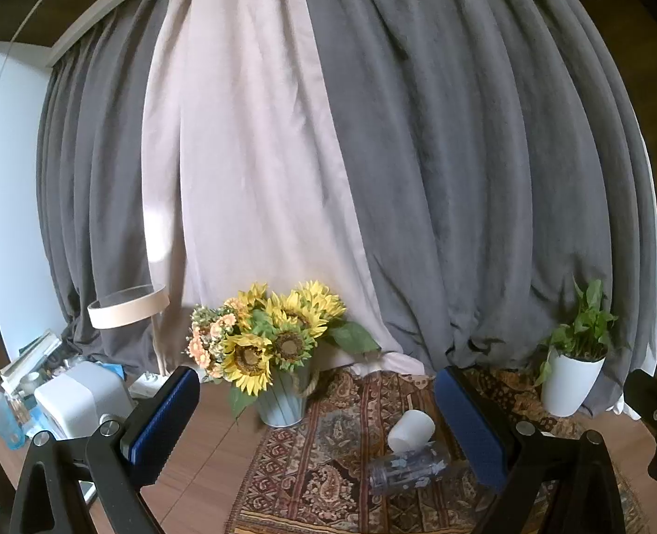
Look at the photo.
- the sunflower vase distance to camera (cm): 47.0
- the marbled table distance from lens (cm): Not in this picture
